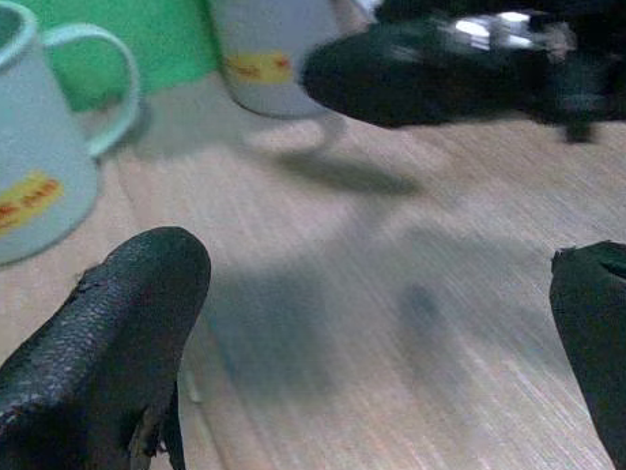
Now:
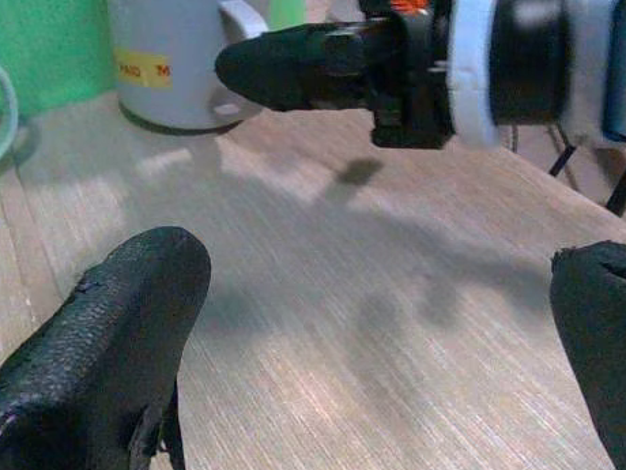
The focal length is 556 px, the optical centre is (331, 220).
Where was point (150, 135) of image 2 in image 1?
[256, 117]
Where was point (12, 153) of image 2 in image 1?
[130, 131]
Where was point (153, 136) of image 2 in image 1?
[259, 118]
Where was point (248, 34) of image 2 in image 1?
[365, 8]
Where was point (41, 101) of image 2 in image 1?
[154, 80]
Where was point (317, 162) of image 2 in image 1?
[428, 141]
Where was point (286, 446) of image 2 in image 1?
[411, 426]
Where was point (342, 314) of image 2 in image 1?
[462, 295]
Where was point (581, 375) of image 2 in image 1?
on the gripper
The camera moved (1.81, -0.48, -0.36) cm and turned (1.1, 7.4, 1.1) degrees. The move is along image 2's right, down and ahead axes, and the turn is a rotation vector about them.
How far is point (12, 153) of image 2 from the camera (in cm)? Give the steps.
Match in image 1: (130, 131)
Lens distortion: small
With the camera's turn undone = (130, 131) rotated by (-1.1, -7.4, -1.1) degrees = (43, 142)
Shift in x = 43 − 12 = 31 px
Pixels from centre = 43 − 331 = -288 px
Depth = (focal length × move right − pixels from centre × move ahead) ÷ shift = (556 × 1.81 − (-288) × (-0.36)) ÷ 31 = (1006.36 − 103.68) ÷ 31 = 902.68 ÷ 31 = 29.1 cm
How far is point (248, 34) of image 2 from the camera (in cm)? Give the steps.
Match in image 1: (365, 8)
Lens distortion: small
With the camera's turn undone = (365, 8) rotated by (-1.1, -7.4, -1.1) degrees = (289, 20)
Shift in x = 289 − 248 = 41 px
Pixels from centre = 289 − 331 = -42 px
Depth = (focal length × move right − pixels from centre × move ahead) ÷ shift = (556 × 1.81 − (-42) × (-0.36)) ÷ 41 = (1006.36 − 15.12) ÷ 41 = 991.24 ÷ 41 = 24.2 cm
